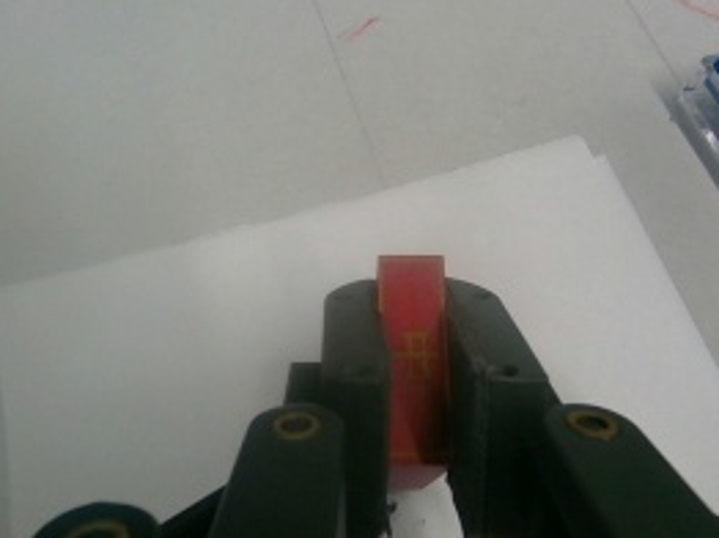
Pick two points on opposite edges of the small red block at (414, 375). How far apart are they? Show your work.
Real size ~ 3.9 cm
Edges: (410, 255), (418, 486)
Size in the image = sqrt((418 - 410)**2 + (486 - 255)**2) = 231 px
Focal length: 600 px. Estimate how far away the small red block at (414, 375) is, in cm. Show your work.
Depth = focal length * real size / size in the image = 600 * 3.9 / 231 = 10.1 cm
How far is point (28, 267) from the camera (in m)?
0.14
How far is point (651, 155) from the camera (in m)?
0.16
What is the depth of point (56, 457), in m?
0.12
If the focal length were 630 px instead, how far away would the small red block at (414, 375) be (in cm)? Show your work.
Depth = focal length * real size / size in the image = 630 * 3.9 / 231 = 10.6 cm
